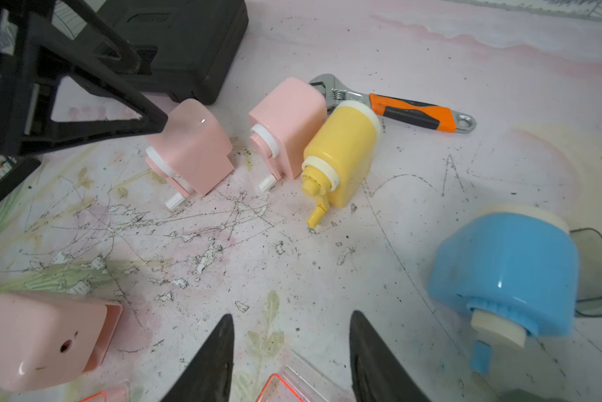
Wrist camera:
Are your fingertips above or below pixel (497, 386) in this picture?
The fingertips appear above pixel (497, 386) in the picture.
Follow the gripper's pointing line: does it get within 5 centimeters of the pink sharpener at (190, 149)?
no
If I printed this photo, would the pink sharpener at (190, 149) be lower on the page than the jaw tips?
No.
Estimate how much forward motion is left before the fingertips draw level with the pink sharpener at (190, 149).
Estimated 15.7 centimeters.
